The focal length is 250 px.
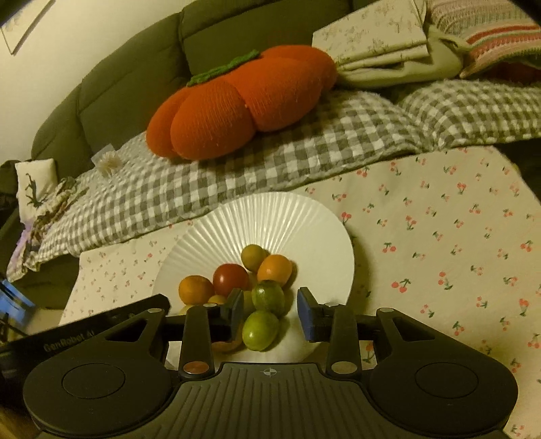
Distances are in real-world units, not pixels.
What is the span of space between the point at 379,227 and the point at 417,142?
0.140 metres

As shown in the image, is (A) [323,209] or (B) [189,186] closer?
(A) [323,209]

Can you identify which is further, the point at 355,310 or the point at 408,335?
the point at 355,310

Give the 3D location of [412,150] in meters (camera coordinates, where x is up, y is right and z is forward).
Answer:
(0.108, 0.182, 0.277)

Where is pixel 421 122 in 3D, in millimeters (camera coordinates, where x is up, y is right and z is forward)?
(186, 250, 337)

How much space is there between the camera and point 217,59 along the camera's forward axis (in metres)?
0.668

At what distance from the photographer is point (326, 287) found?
202 millimetres

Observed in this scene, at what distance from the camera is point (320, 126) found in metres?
0.345

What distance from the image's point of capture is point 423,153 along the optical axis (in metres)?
0.280

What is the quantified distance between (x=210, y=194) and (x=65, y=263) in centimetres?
53.1

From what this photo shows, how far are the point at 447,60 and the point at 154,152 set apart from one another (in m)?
0.564

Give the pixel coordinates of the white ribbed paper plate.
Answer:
(271,216)

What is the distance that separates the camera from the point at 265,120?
316 millimetres

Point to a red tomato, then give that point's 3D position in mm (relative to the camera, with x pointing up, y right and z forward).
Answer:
[231,279], at (-44, -39, 241)

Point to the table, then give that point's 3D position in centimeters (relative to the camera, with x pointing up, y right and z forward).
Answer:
(440, 236), at (-0.3, 17.1, 21.5)

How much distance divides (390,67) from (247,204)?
38.9 cm

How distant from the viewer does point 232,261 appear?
11.17 inches

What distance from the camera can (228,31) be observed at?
607mm

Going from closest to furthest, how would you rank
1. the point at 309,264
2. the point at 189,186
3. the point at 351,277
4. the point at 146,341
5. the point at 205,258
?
the point at 146,341, the point at 351,277, the point at 309,264, the point at 205,258, the point at 189,186

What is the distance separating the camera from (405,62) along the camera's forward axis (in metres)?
0.333
